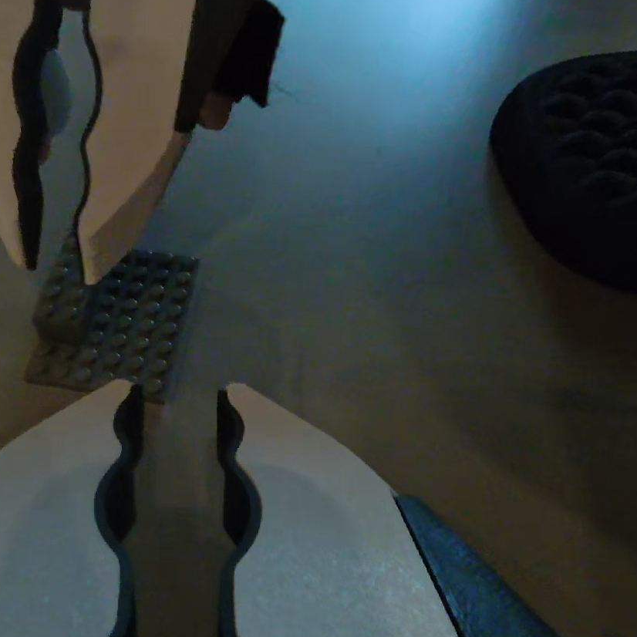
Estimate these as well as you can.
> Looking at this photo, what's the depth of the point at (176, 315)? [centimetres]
I'd say 21.8 centimetres.
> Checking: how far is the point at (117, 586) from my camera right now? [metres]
The depth is 0.070 metres.
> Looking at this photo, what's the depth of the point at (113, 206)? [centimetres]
Estimated at 17.7 centimetres.
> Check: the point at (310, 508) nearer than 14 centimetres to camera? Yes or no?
Yes.
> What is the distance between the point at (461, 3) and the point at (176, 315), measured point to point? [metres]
Around 0.252 metres, point to point.
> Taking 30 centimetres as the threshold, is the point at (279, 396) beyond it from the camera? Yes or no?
No.
